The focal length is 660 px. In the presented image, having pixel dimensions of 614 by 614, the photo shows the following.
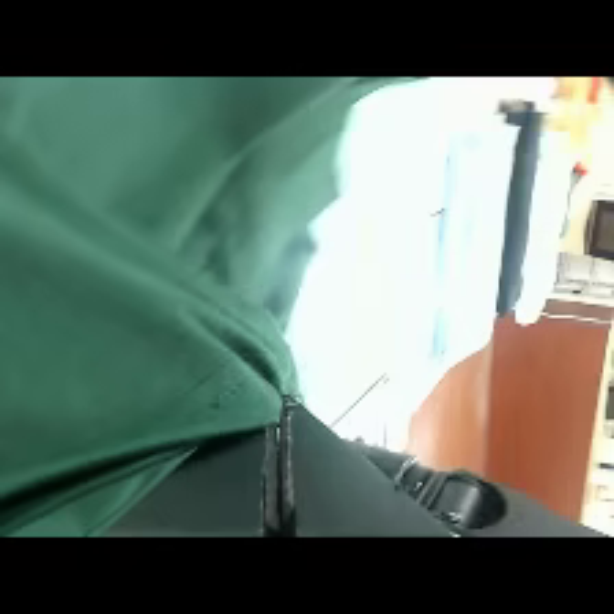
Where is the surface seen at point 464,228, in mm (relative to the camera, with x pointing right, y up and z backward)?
(247, 123, -911)

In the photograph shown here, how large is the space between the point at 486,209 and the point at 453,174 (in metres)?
0.18

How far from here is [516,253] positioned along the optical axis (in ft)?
3.82

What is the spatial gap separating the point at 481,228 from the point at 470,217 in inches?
2.40

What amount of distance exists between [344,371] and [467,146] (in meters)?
0.39

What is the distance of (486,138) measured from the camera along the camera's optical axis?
0.93 metres

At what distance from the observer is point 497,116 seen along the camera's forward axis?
95.1cm

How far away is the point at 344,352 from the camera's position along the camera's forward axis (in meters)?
0.64

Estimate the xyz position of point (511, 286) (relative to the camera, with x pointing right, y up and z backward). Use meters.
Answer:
(0.403, 0.056, -1.178)

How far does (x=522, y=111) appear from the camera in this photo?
1061mm

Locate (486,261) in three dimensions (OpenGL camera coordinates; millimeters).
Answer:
(316, 88, -1037)

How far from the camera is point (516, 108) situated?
3.418 ft

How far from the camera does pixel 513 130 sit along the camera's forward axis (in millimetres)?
1033

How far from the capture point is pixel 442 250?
2.787 ft

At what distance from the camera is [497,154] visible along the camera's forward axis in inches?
38.58
